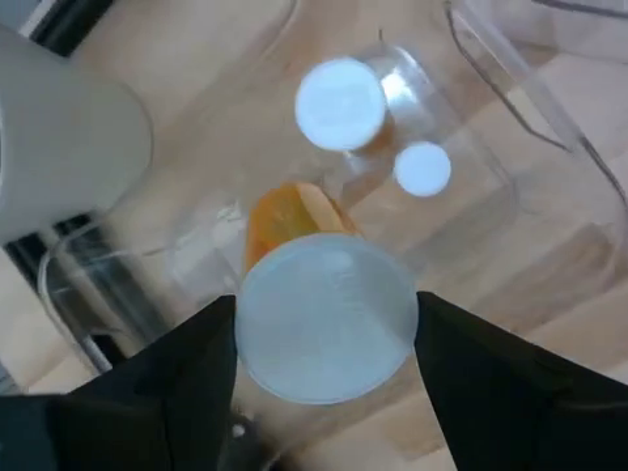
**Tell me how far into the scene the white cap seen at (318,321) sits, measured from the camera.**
From the lens, the white cap seen at (318,321) is about 10.6 centimeters away.

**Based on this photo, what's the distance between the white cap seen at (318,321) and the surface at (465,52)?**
The estimated distance from the surface at (465,52) to the white cap seen at (318,321) is 22.1 centimeters.

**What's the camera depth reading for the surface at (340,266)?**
From the lens, the surface at (340,266) is about 10.3 centimeters away.

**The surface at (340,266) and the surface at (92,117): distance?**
The estimated distance from the surface at (92,117) to the surface at (340,266) is 20.7 centimeters.

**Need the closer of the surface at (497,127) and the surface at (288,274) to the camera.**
Of the surface at (497,127) and the surface at (288,274), nearest the camera position is the surface at (288,274).

